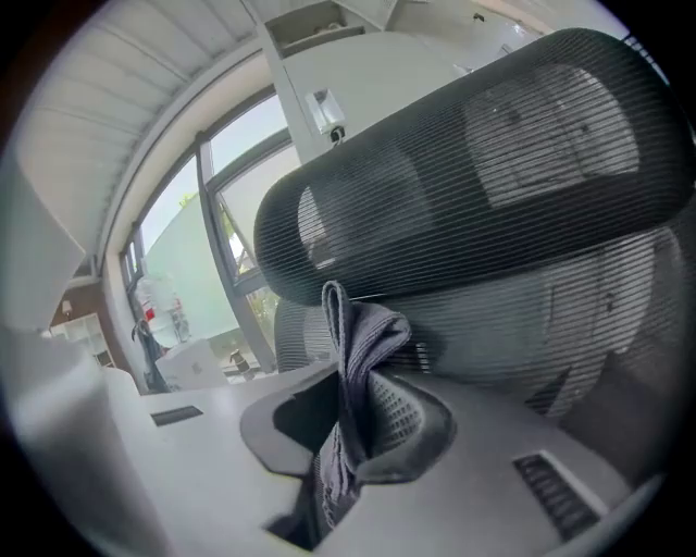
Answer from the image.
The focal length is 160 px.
- Along the viewing direction, how far away is the grey cloth seen at (369, 332) (cm)?
= 9.4
- Along the viewing direction, how far away is the spot at (231, 235) (cm)?
= 112.1
- Along the viewing direction, how far away is the spot at (339, 242) (cm)?
= 13.2
